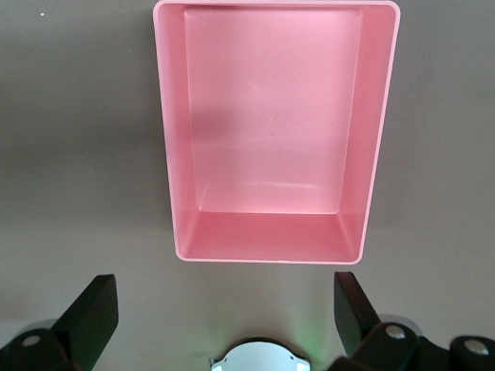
What's the distance from my viewpoint to the pink bin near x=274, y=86? Tell me briefly.
Answer: Close to 0.484 meters.
what sideways move puts the gripper in line with the pink bin? Tell me briefly.
Answer: I'd say 0.046 meters to the right.
In the camera on the hand, the pink bin is how much up or down from the gripper center line? Tell me briefly.
Answer: 0.099 meters up relative to the gripper axis.
